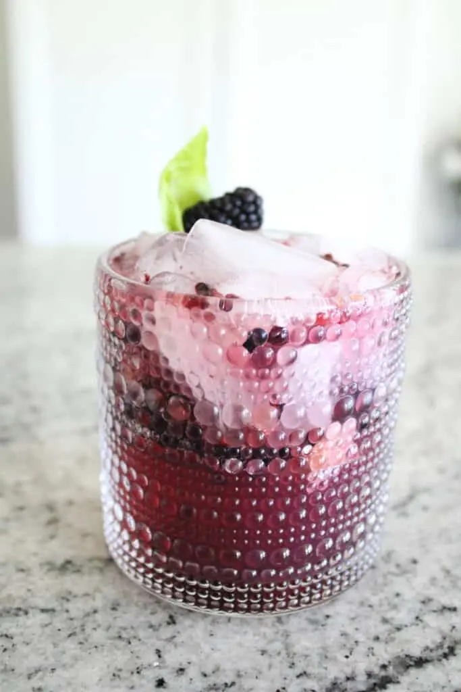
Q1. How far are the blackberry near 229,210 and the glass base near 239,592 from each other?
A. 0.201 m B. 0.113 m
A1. B

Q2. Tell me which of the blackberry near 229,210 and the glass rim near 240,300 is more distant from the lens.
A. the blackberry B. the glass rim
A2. A

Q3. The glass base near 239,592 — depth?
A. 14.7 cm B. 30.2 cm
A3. B

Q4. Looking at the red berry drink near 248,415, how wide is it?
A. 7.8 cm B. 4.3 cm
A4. A

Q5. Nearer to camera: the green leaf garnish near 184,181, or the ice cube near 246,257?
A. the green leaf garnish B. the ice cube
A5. B

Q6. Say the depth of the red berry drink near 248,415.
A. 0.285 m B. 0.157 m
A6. A

